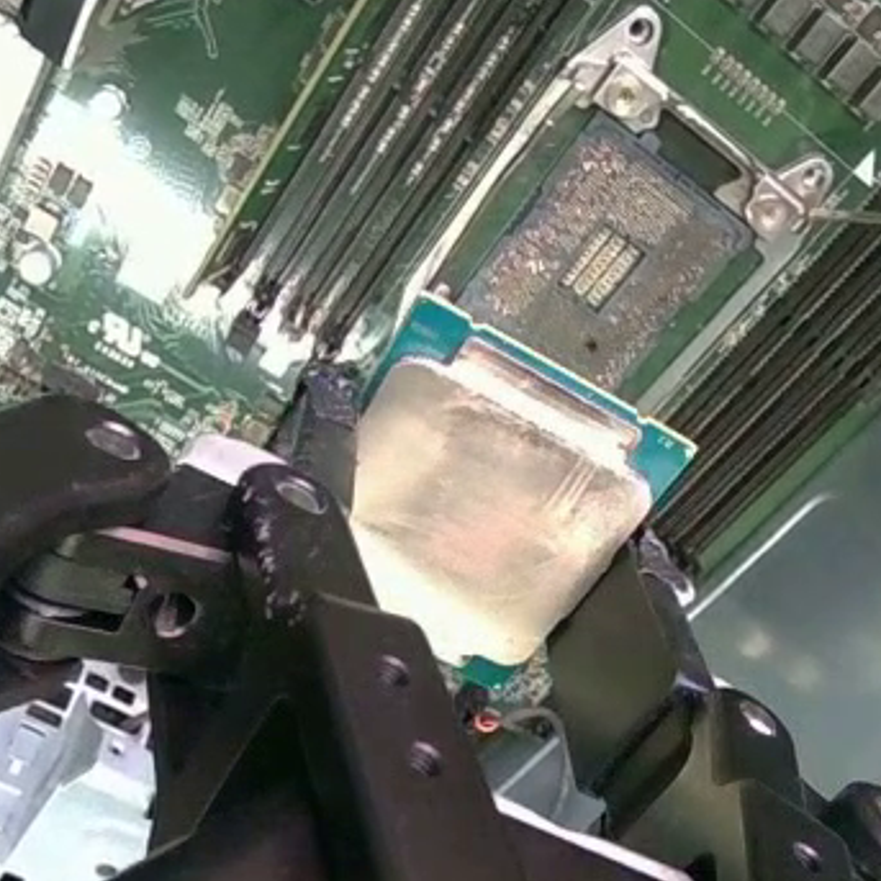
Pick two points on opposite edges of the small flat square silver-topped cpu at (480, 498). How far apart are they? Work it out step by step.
Real size ≈ 4.2 cm
Edges: (357, 425), (602, 571)
Size in pixels = √((602 − 357)² + (571 − 425)²) = 285 px
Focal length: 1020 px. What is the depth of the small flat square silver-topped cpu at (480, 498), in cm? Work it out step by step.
Depth = focal length × real size ÷ size in pixels = 1020 × 4.2 ÷ 285 = 15.0 cm
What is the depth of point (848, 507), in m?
0.278
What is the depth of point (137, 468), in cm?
10.2
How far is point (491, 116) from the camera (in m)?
0.239
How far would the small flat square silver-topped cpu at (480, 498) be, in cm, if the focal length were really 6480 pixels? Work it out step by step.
Depth = focal length × real size ÷ size in pixels = 6480 × 4.2 ÷ 285 = 95.5 cm
